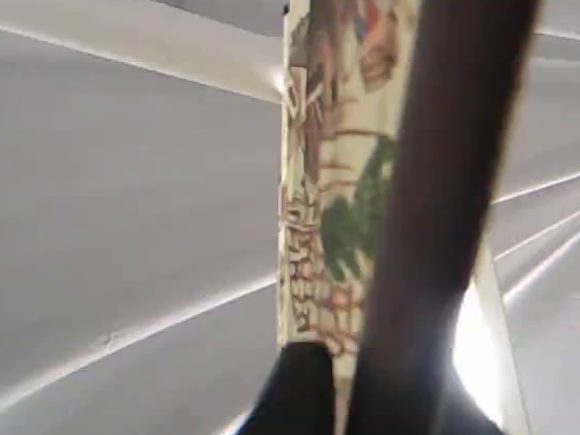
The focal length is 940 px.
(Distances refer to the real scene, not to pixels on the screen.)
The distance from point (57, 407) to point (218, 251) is 0.37 m.
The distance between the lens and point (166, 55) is 0.37 m.
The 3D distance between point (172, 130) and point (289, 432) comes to 1.33 m.
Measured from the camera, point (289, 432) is 0.09 m away.
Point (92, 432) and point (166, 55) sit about 1.32 m from each other.
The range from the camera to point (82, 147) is 1.40 m.
